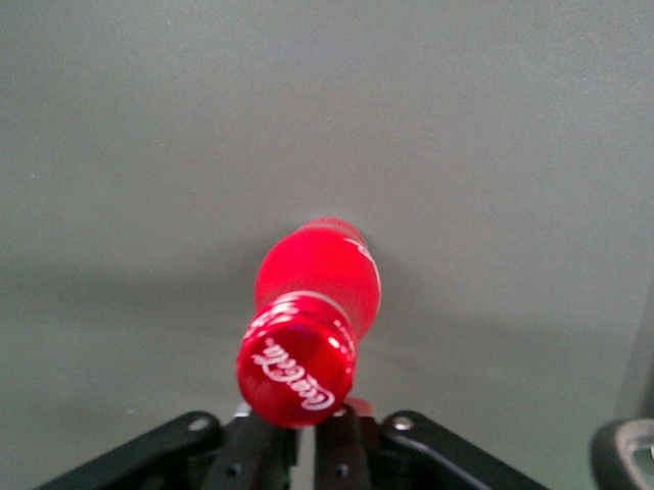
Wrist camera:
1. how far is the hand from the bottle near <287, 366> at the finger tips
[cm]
roughly 7.8 cm
